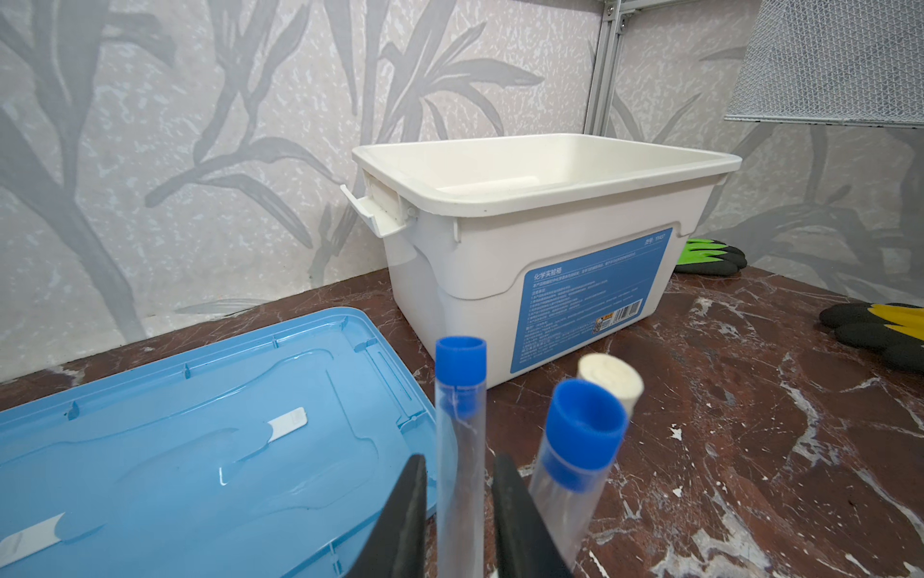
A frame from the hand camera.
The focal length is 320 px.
[request] For someone being photographed and looking back at this camera, is the white cap at pixel (604, 364) on their right or left?
[reply] Left.
[request] To slide the white cap at pixel (604, 364) away from the test tube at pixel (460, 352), which way should I push it, right or left, from the camera's view?
[reply] Right.
